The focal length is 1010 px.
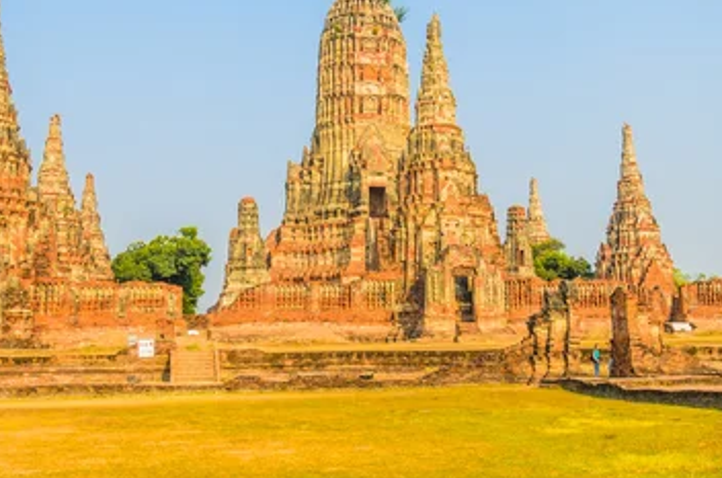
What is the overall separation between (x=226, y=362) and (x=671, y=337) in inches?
840

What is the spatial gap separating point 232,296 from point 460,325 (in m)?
18.2

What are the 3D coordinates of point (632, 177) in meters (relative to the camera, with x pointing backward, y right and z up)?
(-65.34, 17.74, 4.01)

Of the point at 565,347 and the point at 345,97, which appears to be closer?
the point at 565,347

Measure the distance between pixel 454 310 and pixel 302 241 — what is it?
18.0m

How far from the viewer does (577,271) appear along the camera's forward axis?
76953 millimetres

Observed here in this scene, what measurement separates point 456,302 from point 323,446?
32.7 metres

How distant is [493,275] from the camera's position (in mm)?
46050

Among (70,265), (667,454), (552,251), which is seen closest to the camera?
(667,454)

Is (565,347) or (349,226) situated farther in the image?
(349,226)

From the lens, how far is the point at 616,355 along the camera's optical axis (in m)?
25.9

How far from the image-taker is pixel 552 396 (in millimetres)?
21214

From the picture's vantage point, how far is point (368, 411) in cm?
1877

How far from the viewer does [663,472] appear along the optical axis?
10.8 metres

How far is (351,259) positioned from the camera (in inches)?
2143

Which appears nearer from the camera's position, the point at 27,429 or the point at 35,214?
the point at 27,429

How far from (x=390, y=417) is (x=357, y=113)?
47526mm

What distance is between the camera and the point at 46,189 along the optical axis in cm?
5839

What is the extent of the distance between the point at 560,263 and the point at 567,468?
66.7 m

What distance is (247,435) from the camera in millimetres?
15224

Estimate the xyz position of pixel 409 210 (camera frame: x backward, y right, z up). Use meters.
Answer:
(-50.87, 2.43, 1.45)

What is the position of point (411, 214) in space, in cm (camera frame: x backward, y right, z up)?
(-5057, 252, 124)

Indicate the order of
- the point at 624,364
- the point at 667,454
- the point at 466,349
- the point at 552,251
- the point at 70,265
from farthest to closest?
the point at 552,251 > the point at 70,265 > the point at 466,349 > the point at 624,364 > the point at 667,454
